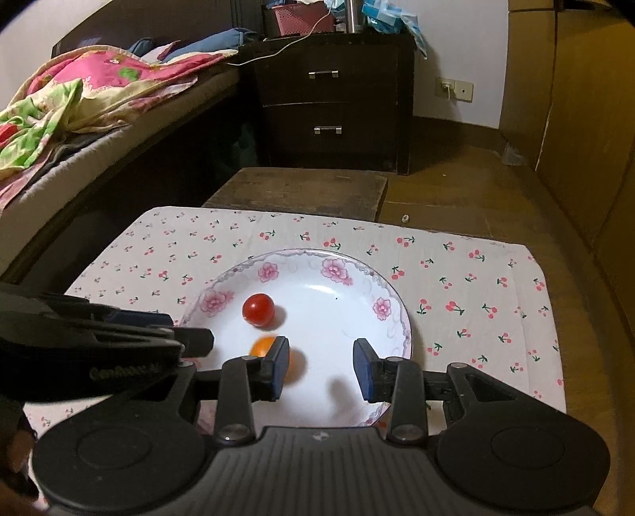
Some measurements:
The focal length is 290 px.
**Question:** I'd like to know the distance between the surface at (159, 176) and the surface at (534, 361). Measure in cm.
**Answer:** 71.6 centimetres

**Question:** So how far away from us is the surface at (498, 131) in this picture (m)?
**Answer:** 1.055 metres

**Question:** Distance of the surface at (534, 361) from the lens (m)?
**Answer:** 0.200 metres

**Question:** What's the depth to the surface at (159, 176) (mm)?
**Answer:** 562 millimetres

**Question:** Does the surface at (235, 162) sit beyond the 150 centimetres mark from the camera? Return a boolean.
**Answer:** False

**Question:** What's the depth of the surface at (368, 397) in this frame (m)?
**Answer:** 0.099 metres

